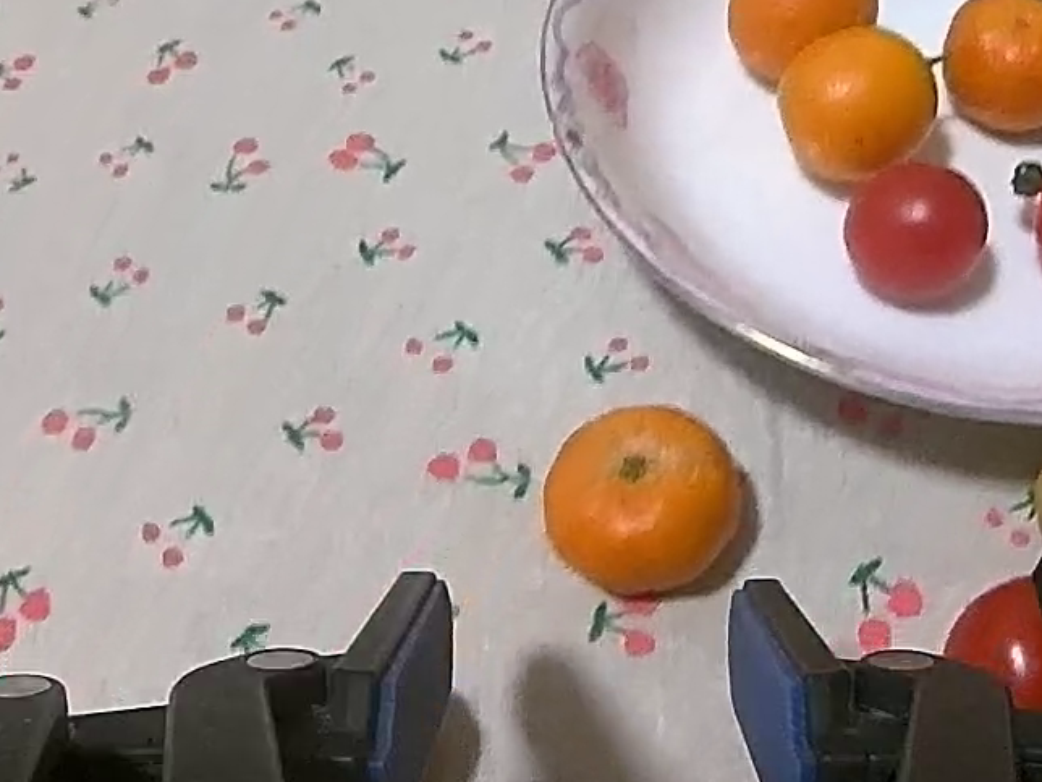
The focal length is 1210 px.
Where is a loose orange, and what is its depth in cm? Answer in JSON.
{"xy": [644, 501], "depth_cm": 20.2}
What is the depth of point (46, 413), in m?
0.232
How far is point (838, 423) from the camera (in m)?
0.235
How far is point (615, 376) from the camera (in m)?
0.242
